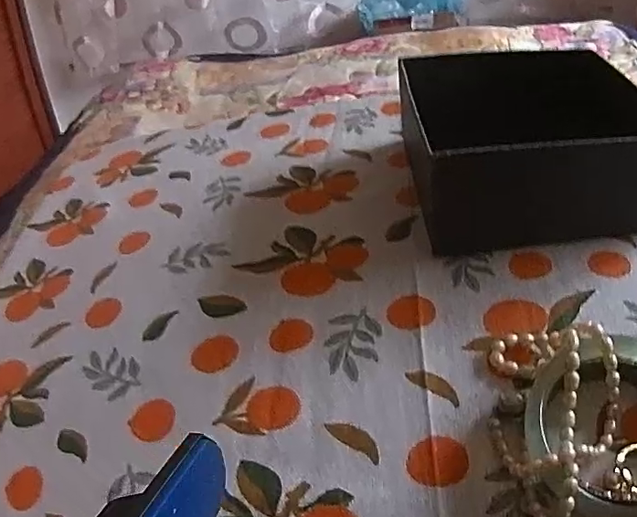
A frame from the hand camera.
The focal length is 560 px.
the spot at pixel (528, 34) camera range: 133 cm
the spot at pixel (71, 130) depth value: 124 cm
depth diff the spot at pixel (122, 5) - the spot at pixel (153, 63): 51 cm
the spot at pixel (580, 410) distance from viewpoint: 18 cm
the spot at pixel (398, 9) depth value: 189 cm
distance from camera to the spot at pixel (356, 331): 24 cm
